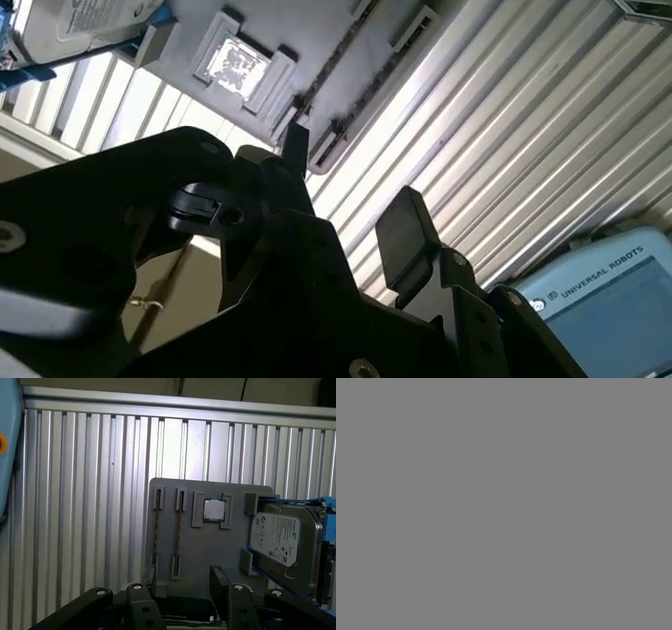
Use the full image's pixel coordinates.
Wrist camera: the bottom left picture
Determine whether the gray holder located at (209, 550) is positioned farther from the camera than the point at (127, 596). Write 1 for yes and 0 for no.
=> 1
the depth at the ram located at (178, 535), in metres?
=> That's 0.339 metres.
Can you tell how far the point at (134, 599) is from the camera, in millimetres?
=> Estimated at 93 millimetres.
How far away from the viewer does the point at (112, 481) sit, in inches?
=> Close to 13.6 inches.
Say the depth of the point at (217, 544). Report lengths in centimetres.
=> 34.6 centimetres or so.
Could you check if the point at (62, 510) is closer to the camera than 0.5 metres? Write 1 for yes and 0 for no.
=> 1
